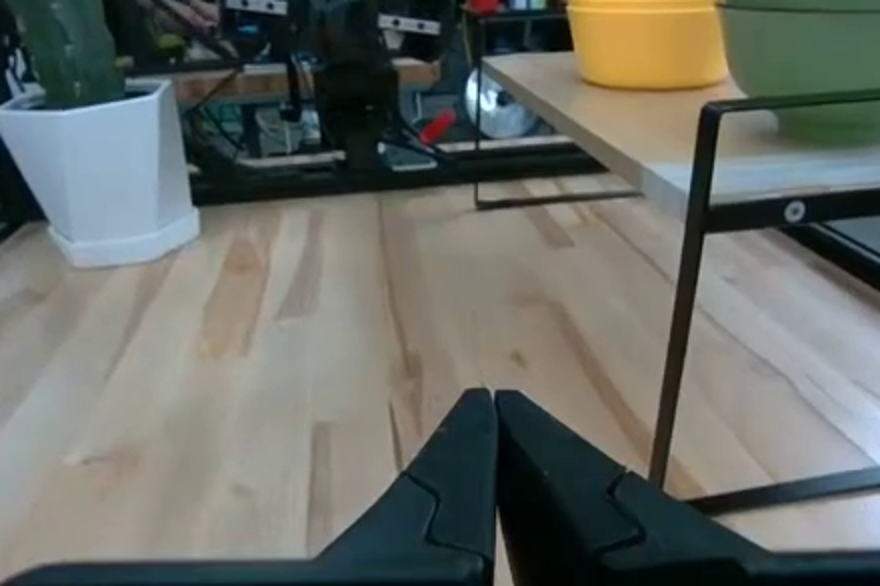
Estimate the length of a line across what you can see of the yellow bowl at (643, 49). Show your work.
Real size ≈ 4.5 cm
Edge pixels: (647, 89), (648, 11)
Apparent size = √((648 - 647)² + (89 - 11)²) = 78 px
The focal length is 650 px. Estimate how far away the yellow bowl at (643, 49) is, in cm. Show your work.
Distance from the camera = focal length · real size / apparent size = 650 · 4.5 / 78 = 37.5 cm
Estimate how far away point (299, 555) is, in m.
0.284
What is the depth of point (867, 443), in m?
0.333
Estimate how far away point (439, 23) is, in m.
0.524
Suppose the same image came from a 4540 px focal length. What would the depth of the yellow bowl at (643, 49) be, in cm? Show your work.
Distance from the camera = focal length · real size / apparent size = 4540 · 4.5 / 78 = 261.9 cm
